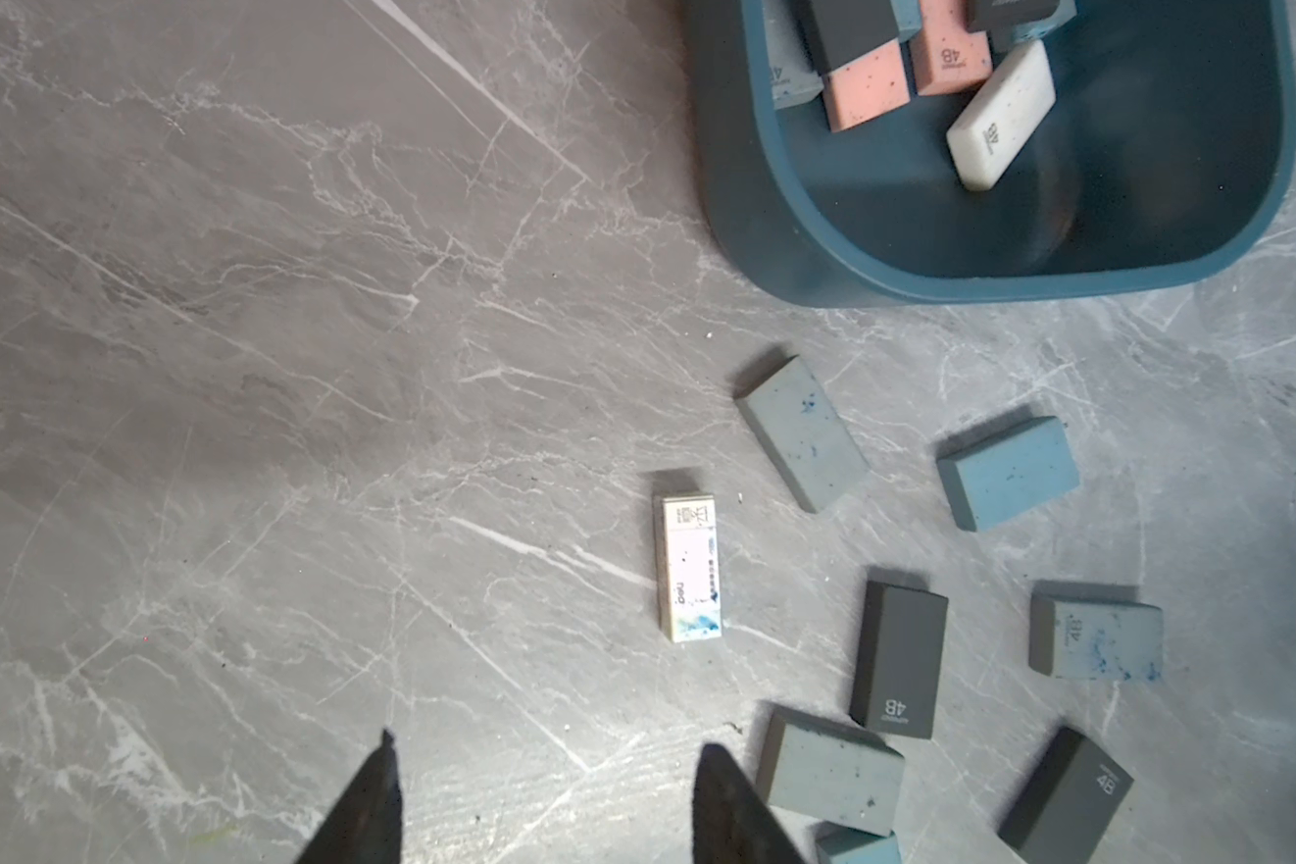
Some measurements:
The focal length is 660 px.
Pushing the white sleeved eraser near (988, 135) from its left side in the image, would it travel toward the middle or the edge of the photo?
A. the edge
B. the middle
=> A
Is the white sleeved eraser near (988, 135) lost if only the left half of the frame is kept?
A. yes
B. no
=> A
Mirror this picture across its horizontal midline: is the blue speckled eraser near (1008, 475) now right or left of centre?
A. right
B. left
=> A
